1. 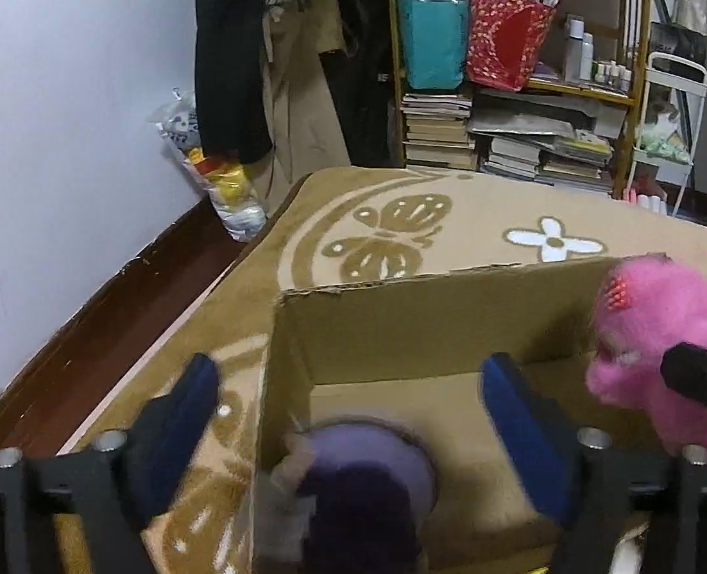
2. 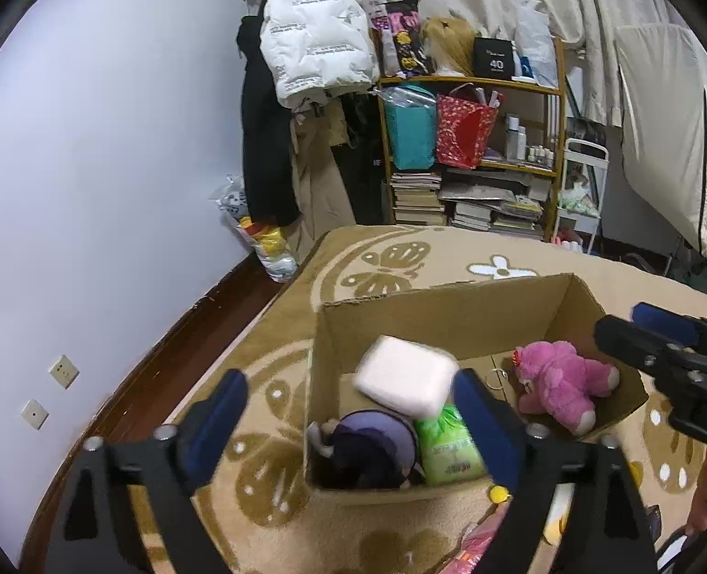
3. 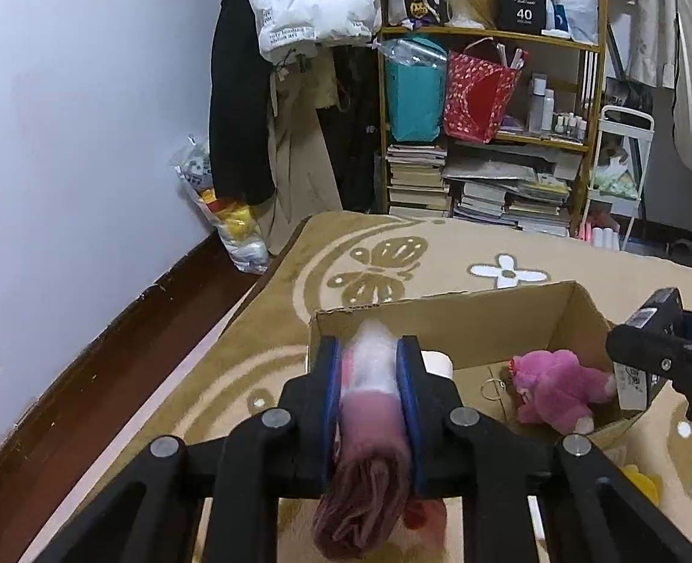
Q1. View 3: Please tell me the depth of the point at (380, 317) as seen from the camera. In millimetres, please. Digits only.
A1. 300

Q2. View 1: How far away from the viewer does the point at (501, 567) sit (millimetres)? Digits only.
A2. 179

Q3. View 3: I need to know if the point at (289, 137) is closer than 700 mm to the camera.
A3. No.

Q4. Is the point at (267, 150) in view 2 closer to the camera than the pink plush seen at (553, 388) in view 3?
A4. No.

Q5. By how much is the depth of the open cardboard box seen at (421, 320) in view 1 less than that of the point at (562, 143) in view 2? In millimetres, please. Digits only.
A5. 488

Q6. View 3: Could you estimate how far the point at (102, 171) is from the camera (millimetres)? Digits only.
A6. 830

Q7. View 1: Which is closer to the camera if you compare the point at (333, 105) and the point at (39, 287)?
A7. point at (39, 287)

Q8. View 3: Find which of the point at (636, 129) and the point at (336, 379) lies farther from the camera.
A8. point at (636, 129)

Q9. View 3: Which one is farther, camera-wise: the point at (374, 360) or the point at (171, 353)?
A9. point at (171, 353)

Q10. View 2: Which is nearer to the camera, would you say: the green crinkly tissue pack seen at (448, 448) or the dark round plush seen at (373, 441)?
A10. dark round plush

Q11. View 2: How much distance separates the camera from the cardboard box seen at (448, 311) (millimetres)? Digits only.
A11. 235

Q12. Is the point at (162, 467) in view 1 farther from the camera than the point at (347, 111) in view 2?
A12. No.

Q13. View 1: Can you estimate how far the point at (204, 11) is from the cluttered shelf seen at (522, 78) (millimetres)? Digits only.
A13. 809

